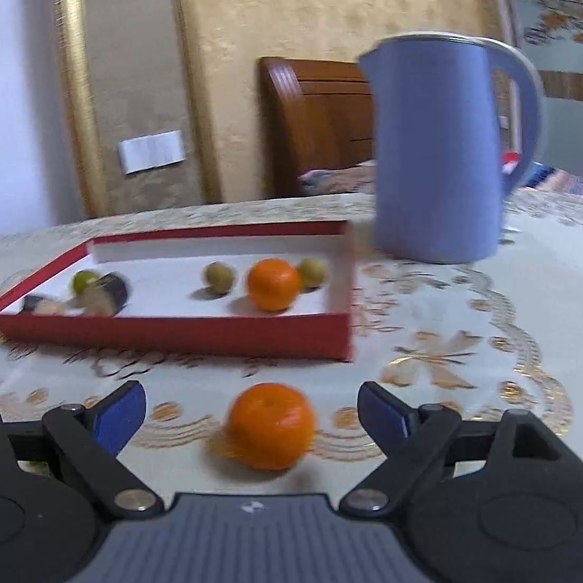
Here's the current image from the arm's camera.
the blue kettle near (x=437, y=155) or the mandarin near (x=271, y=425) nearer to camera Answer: the mandarin
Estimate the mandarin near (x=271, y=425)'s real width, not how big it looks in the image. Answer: 4.3cm
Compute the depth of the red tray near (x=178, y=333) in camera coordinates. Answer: 26.8cm
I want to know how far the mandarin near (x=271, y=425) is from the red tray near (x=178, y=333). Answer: 11.8cm
